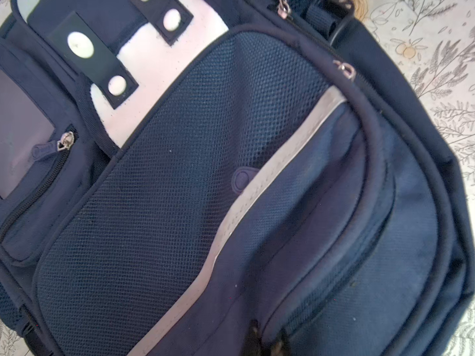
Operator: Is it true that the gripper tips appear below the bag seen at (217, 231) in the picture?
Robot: Yes.
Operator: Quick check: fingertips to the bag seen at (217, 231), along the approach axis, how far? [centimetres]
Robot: Approx. 4.5 centimetres.
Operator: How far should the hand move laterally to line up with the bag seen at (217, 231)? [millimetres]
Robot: 27 millimetres to the left.
